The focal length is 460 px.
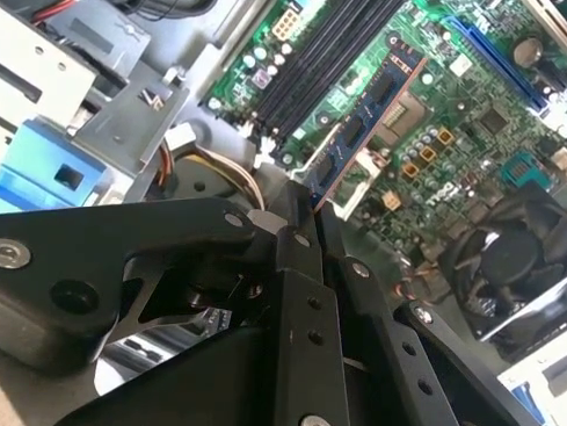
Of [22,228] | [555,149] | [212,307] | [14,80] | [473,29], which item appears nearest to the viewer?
[22,228]

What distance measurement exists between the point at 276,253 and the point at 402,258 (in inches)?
13.18

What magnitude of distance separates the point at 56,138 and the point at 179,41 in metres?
0.166

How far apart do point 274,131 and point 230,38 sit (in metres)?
0.074

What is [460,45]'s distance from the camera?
1.089 ft

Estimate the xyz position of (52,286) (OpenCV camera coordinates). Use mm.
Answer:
(-35, 11, 69)

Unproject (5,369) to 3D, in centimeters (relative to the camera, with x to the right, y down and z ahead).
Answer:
(-4.0, 2.2, 6.4)

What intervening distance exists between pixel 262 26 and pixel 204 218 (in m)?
0.255

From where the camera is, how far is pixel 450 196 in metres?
0.394

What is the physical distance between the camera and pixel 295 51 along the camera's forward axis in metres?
0.327

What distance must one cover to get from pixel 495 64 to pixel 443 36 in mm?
46

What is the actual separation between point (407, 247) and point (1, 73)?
0.335 meters

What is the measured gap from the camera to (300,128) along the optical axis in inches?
14.28

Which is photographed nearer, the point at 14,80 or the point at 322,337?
the point at 322,337

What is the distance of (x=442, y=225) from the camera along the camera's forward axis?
0.409 meters

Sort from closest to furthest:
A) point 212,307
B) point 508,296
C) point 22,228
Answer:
point 22,228 < point 212,307 < point 508,296

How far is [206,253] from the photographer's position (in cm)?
10.2

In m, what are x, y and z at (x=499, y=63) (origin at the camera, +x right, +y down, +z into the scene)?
(0.157, -0.109, 0.333)

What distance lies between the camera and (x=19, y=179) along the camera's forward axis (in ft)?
0.709

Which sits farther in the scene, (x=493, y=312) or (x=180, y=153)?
(x=180, y=153)

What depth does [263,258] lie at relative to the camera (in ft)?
0.367

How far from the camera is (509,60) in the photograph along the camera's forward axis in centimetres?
33.5

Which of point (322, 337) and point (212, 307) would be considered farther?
point (212, 307)
